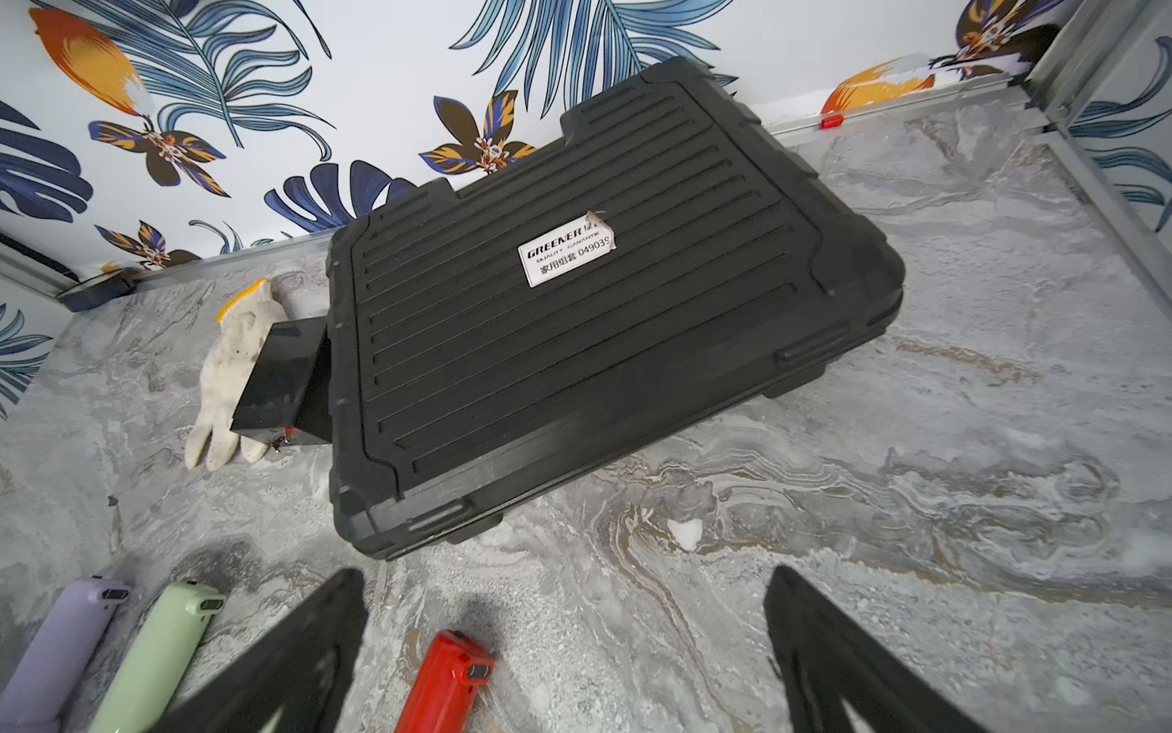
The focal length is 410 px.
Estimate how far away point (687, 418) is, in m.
0.249
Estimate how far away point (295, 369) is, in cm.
35.3
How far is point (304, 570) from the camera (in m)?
0.318
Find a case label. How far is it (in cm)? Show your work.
Pixel: (571, 245)
Endpoints: (524, 268), (609, 227)
Apparent size = √((609 − 524)² + (268 − 227)²) = 94 px
Physical size ≈ 6.6 cm
Distance = focal length × physical size ÷ apparent size = 410 × 6.6 ÷ 94 = 28.8 cm
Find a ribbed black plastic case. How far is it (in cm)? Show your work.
Pixel: (498, 385)
Endpoints: (330, 406), (819, 182)
Apparent size = √((819 − 330)² + (406 − 182)²) = 538 px
Physical size ≈ 34.9 cm
Distance = focal length × physical size ÷ apparent size = 410 × 34.9 ÷ 538 = 26.6 cm
